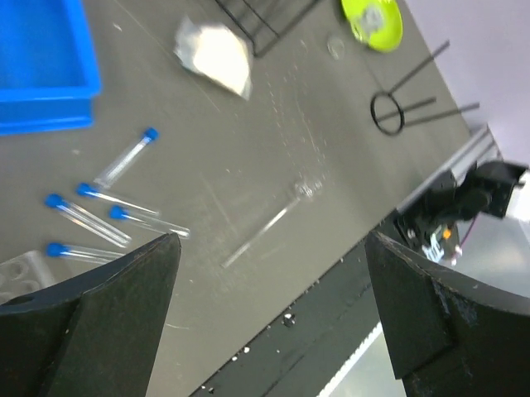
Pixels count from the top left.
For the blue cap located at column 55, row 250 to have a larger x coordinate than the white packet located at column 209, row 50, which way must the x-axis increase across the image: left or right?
left
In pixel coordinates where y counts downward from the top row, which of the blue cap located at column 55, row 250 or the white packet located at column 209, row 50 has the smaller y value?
the white packet
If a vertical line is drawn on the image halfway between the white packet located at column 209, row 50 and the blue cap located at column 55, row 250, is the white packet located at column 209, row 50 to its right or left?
right
